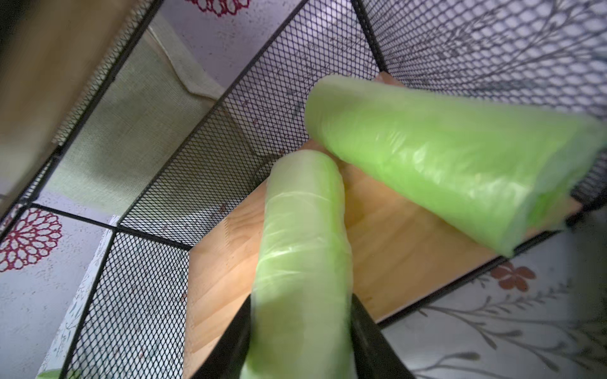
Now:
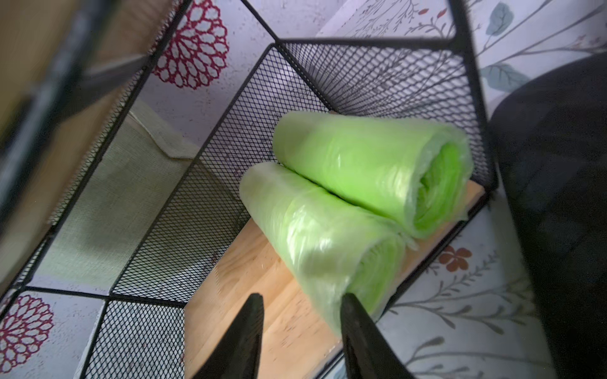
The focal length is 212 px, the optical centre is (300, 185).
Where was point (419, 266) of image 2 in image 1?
[466, 275]
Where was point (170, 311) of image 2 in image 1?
[175, 251]
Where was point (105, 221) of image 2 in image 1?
[116, 151]
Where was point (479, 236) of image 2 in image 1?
[551, 259]
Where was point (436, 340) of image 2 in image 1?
[469, 355]
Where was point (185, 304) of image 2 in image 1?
[191, 248]
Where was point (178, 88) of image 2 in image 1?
[201, 12]
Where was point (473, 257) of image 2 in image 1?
[537, 280]
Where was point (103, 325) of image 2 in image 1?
[111, 255]
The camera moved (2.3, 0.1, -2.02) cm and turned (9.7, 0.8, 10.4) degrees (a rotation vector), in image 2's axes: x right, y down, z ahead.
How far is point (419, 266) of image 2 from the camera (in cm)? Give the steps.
Match in image 1: (466, 275)
Lens distortion: small
With the camera's turn undone = (466, 275) rotated by (-9.7, -0.8, -10.4) degrees = (492, 285)
Shift in x = 492 − 419 = 73 px
Pixels from centre = 492 − 300 = 192 px
Depth = (focal length × move right − pixels from centre × move ahead) / shift = (212 × 2.3 − 192 × (-2.02)) / 73 = (487.6 − (-387.84)) / 73 = 875.44 / 73 = 12.0 cm
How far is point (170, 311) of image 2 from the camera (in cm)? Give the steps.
Match in image 1: (175, 251)
Lens distortion: small, but non-square pixels can throw off triangulation
Estimated depth ≈ 26.0 cm
